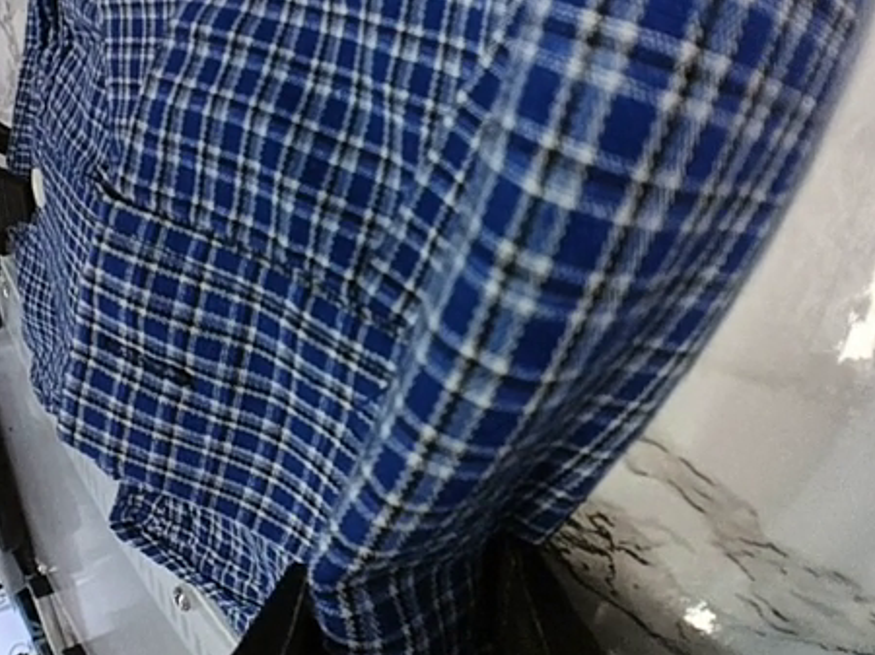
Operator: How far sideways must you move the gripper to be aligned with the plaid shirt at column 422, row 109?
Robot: 0.2 cm right
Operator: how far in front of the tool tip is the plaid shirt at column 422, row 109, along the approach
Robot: 2.2 cm
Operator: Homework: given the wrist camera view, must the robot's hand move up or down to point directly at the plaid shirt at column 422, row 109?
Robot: Up
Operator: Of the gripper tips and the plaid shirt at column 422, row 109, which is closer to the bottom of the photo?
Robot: The gripper tips
